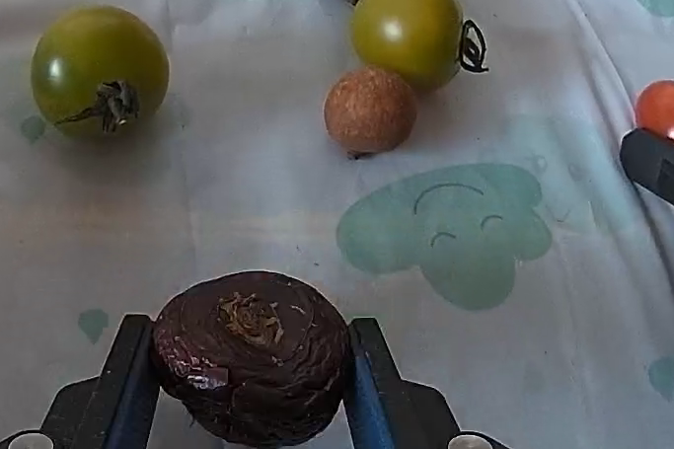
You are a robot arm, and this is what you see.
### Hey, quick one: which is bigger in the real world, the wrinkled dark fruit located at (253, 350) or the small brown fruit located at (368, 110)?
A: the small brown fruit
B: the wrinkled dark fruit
B

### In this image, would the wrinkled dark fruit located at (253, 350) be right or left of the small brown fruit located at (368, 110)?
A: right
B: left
B

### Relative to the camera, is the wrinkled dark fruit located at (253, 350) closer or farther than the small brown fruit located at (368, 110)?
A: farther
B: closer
B

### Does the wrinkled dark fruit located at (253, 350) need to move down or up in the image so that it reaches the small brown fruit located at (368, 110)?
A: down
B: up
B

